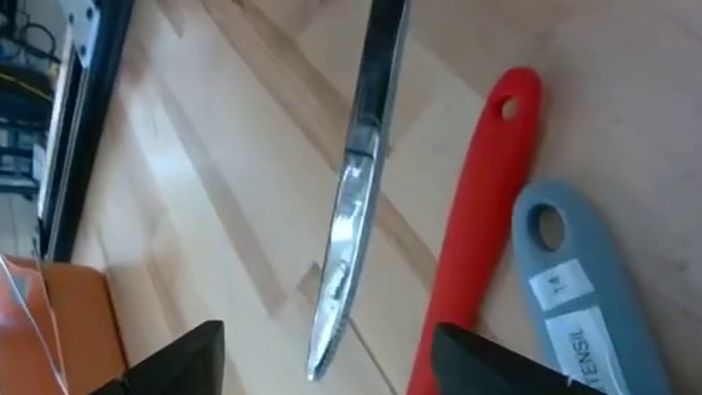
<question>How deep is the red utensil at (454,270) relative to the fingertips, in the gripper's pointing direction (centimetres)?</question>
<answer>Approx. 3.0 cm.</answer>
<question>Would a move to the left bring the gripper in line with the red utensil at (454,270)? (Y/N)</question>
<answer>N</answer>
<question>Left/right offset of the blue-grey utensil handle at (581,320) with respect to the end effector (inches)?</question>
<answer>Close to 2.2 in to the right.</answer>
